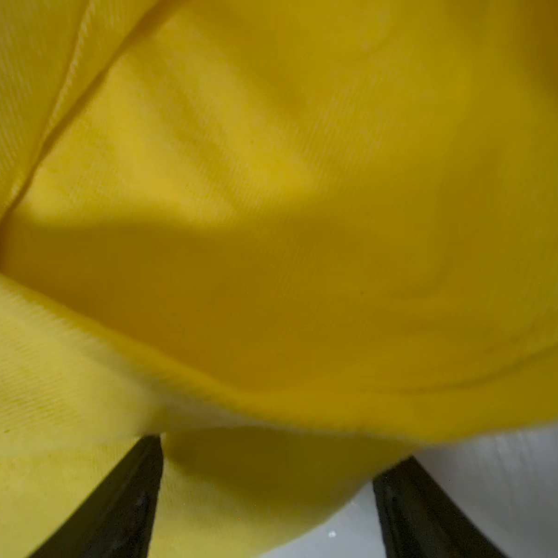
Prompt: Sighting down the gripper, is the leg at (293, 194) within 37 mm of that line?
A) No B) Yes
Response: A) No

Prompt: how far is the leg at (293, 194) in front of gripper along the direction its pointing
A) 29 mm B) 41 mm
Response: A) 29 mm

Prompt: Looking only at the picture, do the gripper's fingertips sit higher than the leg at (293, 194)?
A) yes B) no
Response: B) no

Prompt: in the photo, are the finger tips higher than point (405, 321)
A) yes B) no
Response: B) no

